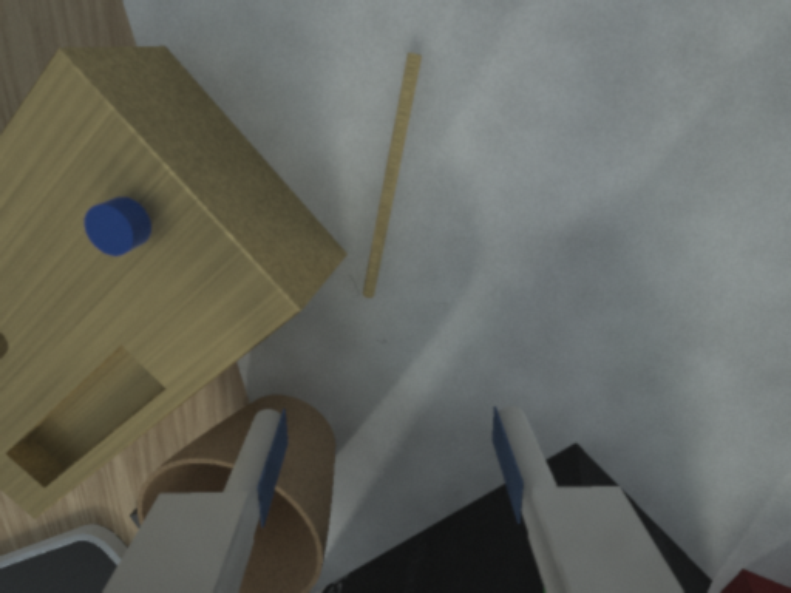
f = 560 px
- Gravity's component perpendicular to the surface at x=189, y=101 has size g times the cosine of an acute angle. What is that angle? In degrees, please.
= 90
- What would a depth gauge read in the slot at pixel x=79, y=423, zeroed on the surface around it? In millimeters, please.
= 9
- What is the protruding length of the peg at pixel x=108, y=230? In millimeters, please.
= 7
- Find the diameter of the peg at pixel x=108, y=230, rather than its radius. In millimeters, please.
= 12
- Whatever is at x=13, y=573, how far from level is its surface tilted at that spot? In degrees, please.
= 1
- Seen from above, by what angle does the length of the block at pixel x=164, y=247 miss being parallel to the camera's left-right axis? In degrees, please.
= 41
